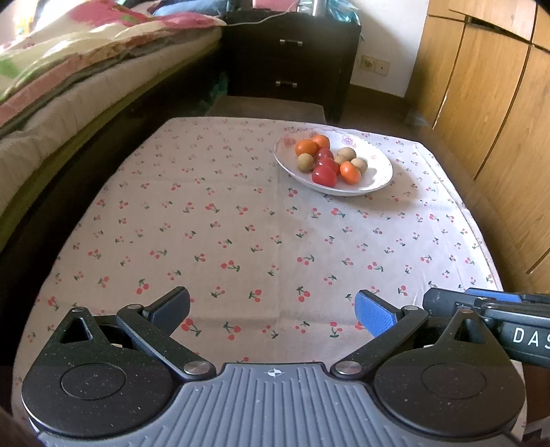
Q1. Which is further off, the surface at (464, 252) or the surface at (371, 303)?
1. the surface at (464, 252) 2. the surface at (371, 303)
A1. 1

Q2. Would you say the surface at (164, 264) is behind the tabletop located at (240, 224), depth-wise, from the camera's view?
1. No 2. Yes
A2. 1

Q3. Tell me how far into the scene the surface at (77, 293) sits, measured from the camera.
1. 113mm 2. 210mm
A3. 2

Q4. Report the depth value at the surface at (165, 228).
1. 593mm 2. 138mm 3. 286mm
A4. 3

Q5. Could you tell me how far apart the surface at (165, 228) and the tabletop located at (240, 224) really are?
1. 90mm 2. 56mm
A5. 1

Q6. What depth would a depth sensor at the camera report for the surface at (198, 219)?
1. 438mm 2. 302mm
A6. 2

